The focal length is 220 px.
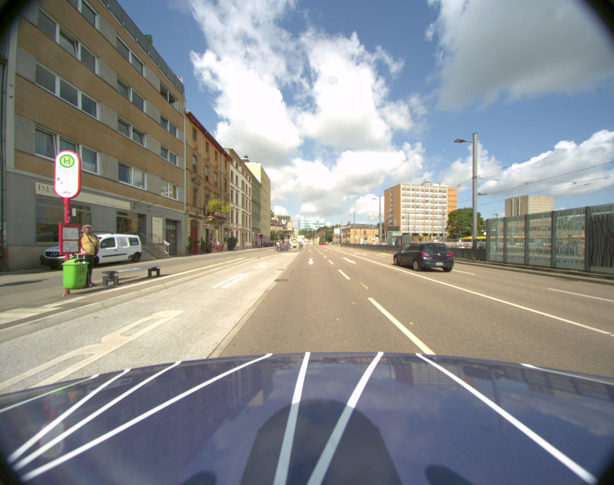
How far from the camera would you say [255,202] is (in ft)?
172

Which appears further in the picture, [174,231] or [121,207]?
[174,231]

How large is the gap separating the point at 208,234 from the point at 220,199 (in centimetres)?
618

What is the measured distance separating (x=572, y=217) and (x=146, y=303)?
1612cm

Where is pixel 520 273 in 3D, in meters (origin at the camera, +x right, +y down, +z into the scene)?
(10.78, 1.44, 10.98)

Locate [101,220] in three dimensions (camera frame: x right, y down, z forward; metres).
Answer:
(-13.07, -1.56, 13.62)

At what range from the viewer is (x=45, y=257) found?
382 inches

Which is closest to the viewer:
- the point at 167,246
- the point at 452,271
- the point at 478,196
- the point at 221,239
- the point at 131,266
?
the point at 452,271

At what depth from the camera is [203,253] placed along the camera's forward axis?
26.2 meters

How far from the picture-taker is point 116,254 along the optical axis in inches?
474

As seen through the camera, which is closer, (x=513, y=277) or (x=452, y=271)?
(x=452, y=271)

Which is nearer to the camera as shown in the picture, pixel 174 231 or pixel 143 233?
pixel 143 233

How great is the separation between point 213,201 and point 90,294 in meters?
22.3

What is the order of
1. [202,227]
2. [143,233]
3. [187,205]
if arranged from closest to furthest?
[143,233], [187,205], [202,227]

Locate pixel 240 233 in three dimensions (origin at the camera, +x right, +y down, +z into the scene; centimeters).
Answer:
(-1295, -223, 4106)

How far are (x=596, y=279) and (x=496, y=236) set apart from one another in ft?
17.2

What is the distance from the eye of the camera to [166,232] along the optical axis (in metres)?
20.7

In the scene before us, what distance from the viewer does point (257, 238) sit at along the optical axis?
55304mm

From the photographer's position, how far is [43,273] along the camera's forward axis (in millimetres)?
9791

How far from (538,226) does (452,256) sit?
5.66 metres

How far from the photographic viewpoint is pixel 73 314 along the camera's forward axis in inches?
172

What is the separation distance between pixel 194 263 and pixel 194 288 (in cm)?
803

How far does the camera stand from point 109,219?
46.4 feet
